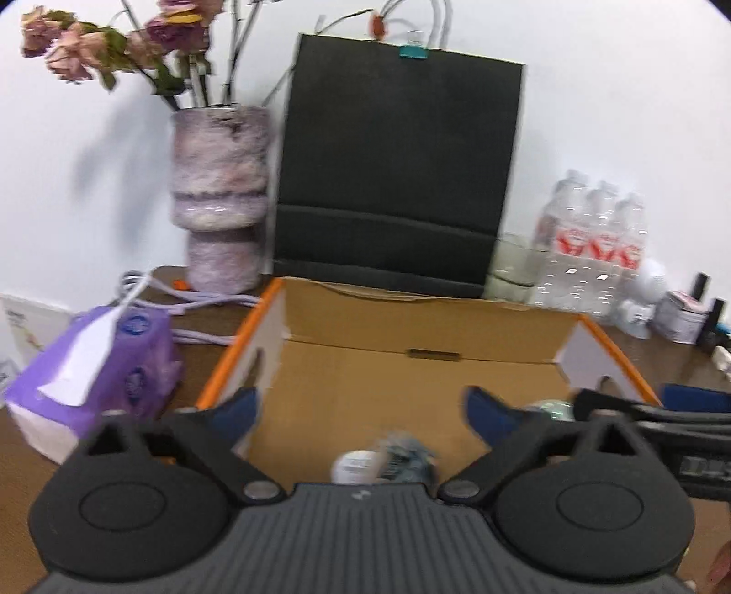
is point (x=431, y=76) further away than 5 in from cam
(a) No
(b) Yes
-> b
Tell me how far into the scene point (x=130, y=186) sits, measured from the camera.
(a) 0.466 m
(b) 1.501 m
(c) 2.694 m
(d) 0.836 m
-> a
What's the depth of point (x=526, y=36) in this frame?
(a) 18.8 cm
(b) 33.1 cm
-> b
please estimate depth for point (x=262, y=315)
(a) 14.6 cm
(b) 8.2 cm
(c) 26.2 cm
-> c
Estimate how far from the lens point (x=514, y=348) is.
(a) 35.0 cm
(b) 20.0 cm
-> a
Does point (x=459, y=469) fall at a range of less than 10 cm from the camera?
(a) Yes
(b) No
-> b
